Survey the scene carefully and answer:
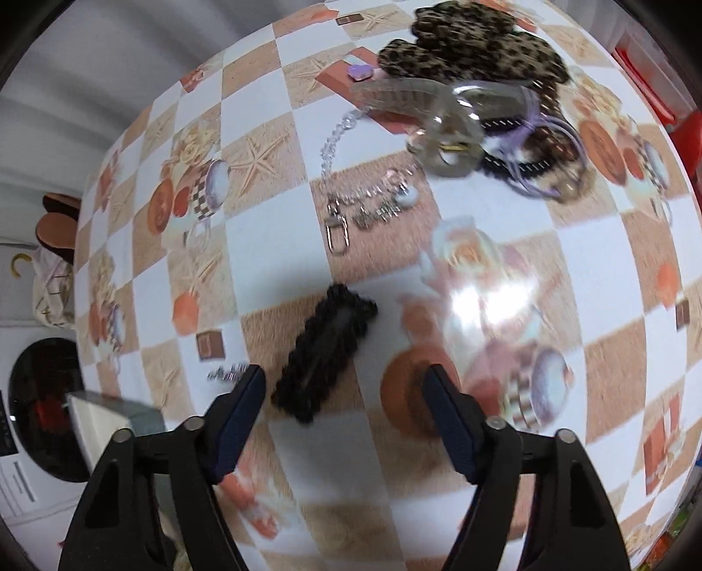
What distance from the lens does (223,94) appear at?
181 mm

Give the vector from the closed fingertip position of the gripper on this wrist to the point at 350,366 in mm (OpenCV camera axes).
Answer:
(2, -1, 11)

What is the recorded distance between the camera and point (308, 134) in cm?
15.3

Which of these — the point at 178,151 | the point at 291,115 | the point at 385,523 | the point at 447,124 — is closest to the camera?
the point at 447,124

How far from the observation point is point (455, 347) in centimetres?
12.6

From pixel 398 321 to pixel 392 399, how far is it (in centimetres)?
4.1

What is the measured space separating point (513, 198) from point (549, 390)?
0.106m

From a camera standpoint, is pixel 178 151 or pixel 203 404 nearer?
pixel 203 404

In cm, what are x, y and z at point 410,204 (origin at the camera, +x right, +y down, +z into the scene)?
(3.5, -5.0, 13.3)

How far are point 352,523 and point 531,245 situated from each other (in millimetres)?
202

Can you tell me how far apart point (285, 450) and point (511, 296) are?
159 millimetres

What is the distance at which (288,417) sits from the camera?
0.149 meters

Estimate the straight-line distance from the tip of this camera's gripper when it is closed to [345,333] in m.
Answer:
0.021

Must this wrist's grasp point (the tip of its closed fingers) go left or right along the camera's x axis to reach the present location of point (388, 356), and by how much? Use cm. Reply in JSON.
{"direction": "right", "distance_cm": 2.2}

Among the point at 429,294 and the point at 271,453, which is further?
the point at 271,453

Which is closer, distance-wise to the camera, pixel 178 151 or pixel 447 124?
pixel 447 124

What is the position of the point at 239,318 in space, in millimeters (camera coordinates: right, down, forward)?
(-65, 12, 160)

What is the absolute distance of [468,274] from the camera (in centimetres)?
12.5

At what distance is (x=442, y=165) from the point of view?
126 millimetres

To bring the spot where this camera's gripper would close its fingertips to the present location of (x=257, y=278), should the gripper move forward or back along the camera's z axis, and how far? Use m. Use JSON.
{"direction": "forward", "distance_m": 0.028}

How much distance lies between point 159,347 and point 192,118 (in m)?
0.217

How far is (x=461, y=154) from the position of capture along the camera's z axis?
0.115 meters

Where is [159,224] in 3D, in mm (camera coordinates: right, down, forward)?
(-160, -65, 189)

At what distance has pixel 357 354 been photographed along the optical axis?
13.9 cm

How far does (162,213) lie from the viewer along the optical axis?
18.9 centimetres

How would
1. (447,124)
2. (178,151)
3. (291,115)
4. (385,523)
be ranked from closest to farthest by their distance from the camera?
(447,124) < (385,523) < (291,115) < (178,151)

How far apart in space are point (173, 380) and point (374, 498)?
6.72 inches
